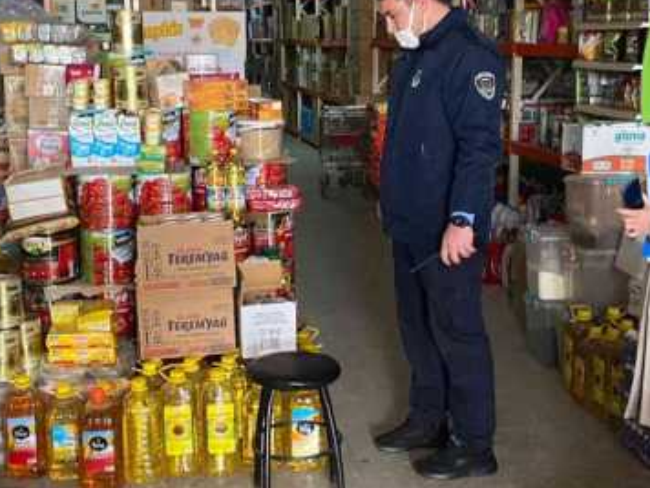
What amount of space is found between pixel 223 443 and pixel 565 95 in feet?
12.0

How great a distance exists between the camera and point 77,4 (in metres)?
6.31

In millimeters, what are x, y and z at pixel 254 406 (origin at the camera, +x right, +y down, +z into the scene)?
(-257, 590, 3393)

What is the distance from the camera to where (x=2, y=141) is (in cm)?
419

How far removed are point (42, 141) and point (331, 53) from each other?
288 inches

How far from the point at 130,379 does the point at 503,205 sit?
125 inches

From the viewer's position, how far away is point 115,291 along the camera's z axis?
373cm

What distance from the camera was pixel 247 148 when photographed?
3.99m

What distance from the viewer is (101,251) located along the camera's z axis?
366cm

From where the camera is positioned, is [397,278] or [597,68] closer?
[397,278]

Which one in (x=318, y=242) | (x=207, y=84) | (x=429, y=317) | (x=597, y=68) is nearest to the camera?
(x=429, y=317)

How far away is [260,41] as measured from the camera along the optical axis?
51.7 feet

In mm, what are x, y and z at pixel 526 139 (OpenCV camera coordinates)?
(1303, -674, 5980)

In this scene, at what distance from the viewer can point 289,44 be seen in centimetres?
1337

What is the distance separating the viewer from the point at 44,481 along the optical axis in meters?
3.31

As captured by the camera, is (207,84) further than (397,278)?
Yes

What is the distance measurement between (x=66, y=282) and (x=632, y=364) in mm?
2219

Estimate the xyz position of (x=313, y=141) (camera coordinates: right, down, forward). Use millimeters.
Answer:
(-161, -1382, 12424)

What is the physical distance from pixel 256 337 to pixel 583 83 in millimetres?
2566

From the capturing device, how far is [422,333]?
3.41 metres

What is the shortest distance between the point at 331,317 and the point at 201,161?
1.56 meters

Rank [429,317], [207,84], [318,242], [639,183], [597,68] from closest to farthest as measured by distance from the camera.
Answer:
[639,183]
[429,317]
[207,84]
[597,68]
[318,242]

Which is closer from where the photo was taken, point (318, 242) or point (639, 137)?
point (639, 137)
